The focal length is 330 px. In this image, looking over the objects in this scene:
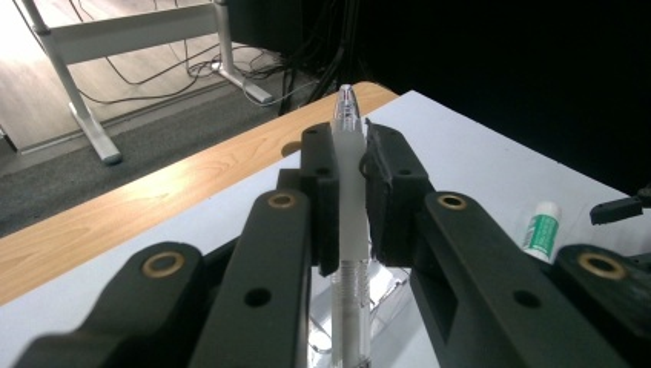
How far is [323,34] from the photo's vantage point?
167.5cm

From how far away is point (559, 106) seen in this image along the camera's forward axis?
0.966 m

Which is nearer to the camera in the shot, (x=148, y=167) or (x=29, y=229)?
(x=29, y=229)

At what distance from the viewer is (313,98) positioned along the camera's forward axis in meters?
1.597

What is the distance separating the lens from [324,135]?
109 millimetres

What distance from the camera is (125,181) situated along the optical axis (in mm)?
1215

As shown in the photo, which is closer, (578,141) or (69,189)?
(578,141)

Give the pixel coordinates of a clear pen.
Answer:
(350, 207)

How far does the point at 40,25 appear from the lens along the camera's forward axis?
114.8 centimetres

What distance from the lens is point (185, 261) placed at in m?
0.063

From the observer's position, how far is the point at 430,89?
4.218 feet

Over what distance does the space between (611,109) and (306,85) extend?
1.344m

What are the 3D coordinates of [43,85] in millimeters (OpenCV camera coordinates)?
(-1371, -481, 1613)

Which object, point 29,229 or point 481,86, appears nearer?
point 29,229

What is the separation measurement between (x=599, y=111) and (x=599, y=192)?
2.141 ft

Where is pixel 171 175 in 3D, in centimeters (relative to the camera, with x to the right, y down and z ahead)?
(-18.8, -0.9, 40.7)

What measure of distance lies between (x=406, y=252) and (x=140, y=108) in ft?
5.770

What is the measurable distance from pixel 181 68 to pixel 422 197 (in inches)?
82.43
